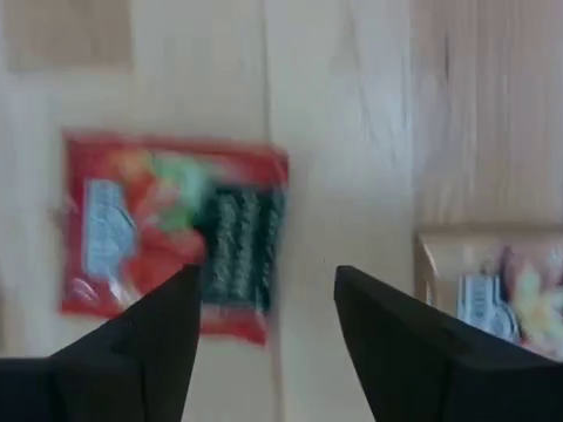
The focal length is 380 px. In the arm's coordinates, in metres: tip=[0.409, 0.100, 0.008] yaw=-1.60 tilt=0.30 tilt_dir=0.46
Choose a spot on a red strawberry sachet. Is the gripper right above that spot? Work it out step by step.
Red strawberry sachet: at (154, 186)
Spot straight below the gripper: (272, 265)
Gap right in the picture ≈ -0.039 m
Gap up in the picture ≈ 0.025 m
Picture right, in the arm's axes = (cos(yaw), sin(yaw)) = (cos(-1.60), sin(-1.60)) = (-0.029, -1.000)
Picture up, in the arm's axes = (-sin(yaw), cos(yaw)) = (1.000, -0.029)
Move = gap right * picture right + gap up * picture up = -0.039 * (-0.029, -1.000) + 0.025 * (1.000, -0.029) = (0.026, 0.038) m
Goal = tip + move = (0.409, 0.100) + (0.026, 0.038) = (0.435, 0.138) m
Length of the move = sqrt(0.026^2 + 0.038^2) = 0.046 m
Lined up (within 0.02 m)? 0.046 >= 0.02, so no
